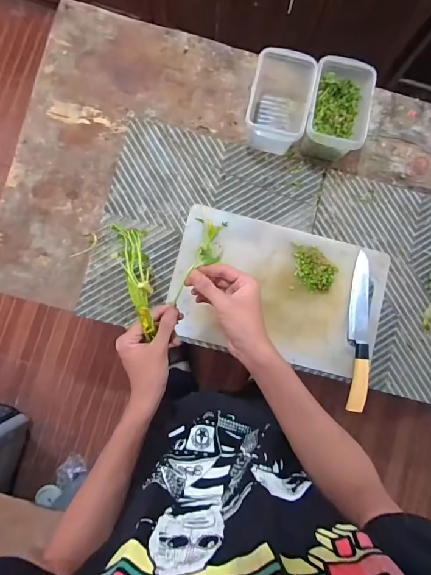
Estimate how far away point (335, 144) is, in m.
0.604
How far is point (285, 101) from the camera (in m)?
0.597
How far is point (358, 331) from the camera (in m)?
0.639
